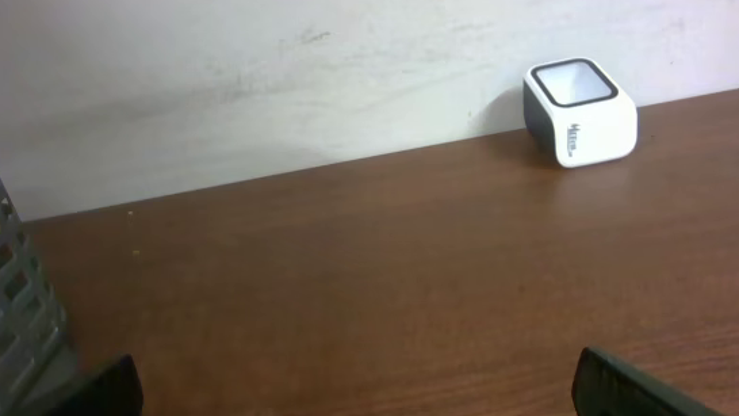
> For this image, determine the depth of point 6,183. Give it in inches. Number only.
25.2
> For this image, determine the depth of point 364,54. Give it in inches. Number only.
22.4
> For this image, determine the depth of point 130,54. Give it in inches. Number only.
22.0
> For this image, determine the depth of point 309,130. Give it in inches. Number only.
24.2
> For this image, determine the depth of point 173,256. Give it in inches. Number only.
19.3
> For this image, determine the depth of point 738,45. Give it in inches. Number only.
22.6
